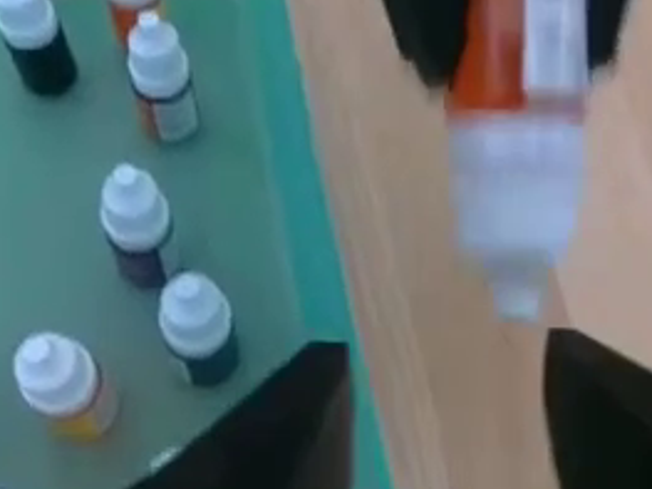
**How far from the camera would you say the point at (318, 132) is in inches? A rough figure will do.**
As far as I can tell, the point at (318, 132) is 11 in from the camera.

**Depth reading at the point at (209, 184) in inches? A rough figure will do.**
The camera's distance to the point at (209, 184) comes out to 10 in.

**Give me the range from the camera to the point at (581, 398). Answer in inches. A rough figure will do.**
From where the picture was taken, the point at (581, 398) is about 3 in away.

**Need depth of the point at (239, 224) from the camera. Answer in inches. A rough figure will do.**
The point at (239, 224) sits 10 in from the camera.

